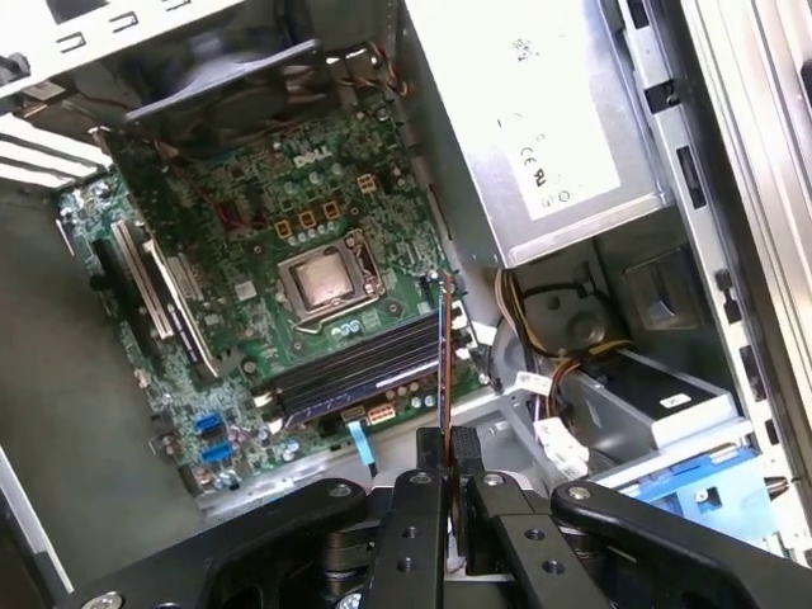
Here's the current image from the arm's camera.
The estimate for the length of the CPU socket is three inches.
In reality, the CPU socket is two inches wide.
Going straight from the CPU socket at (334, 278) to the motherboard at (263, 273) covers two inches.
